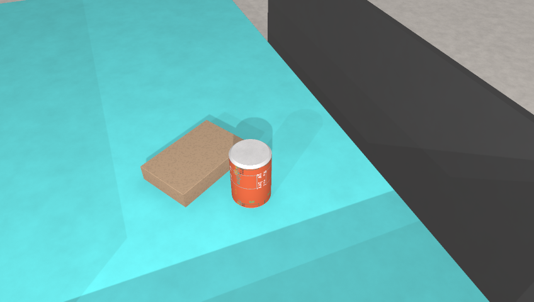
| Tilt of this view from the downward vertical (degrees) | 47 |
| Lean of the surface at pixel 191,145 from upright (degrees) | 90 |
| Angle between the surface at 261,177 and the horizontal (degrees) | 90 |
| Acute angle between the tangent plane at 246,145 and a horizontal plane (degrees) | 0 |
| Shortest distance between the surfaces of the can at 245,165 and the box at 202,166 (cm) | 4 |
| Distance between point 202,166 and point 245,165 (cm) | 13 |
